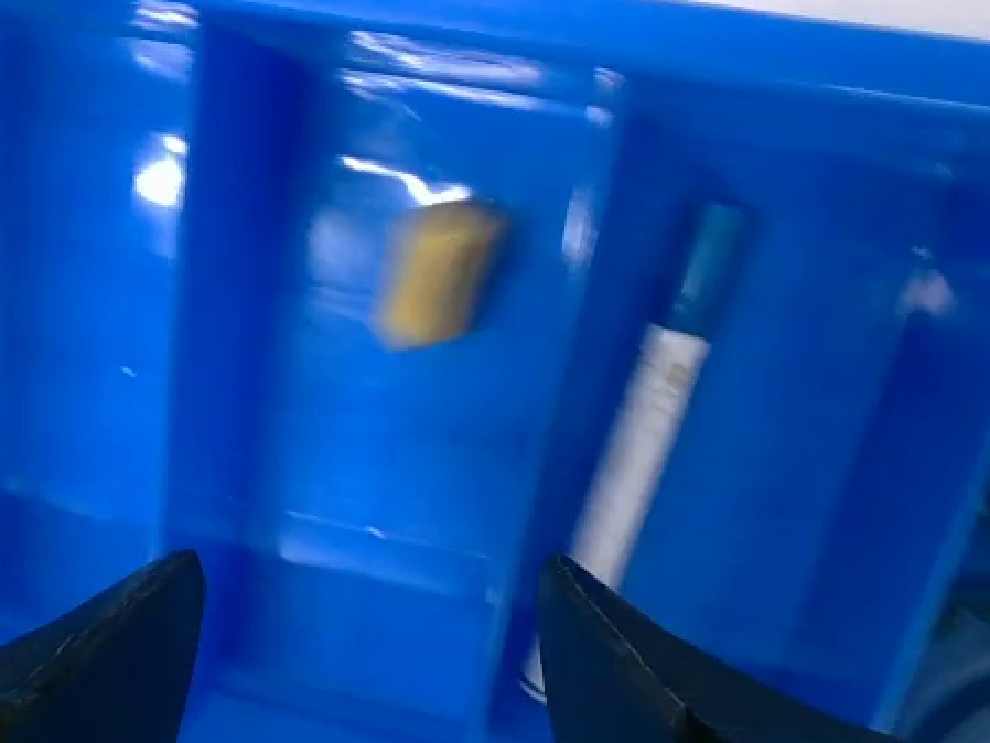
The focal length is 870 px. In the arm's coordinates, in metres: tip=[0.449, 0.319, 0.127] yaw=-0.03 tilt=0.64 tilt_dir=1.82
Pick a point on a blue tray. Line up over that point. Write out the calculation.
Blue tray: at (58, 203)
Going straight down, the gripper lands at: (450, 448)
Gap right in the picture ≈ -0.110 m
Gap up in the picture ≈ 0.066 m
Picture right, in the arm's axes = (cos(yaw), sin(yaw)) = (cos(-0.03), sin(-0.03)) = (1.000, -0.030)
Picture up, in the arm's axes = (-sin(yaw), cos(yaw)) = (0.030, 1.000)
Move = gap right × picture right + gap up × picture up = -0.110 × (1.000, -0.030) + 0.066 × (0.030, 1.000) = (-0.108, 0.069) m
New position = tip + move = (0.449, 0.319) + (-0.108, 0.069) = (0.341, 0.388) m
Length of the move = √((-0.108)² + 0.069²) = 0.128 m
Lined up before the move (within 0.02 m)? 0.128 ≥ 0.02, so no
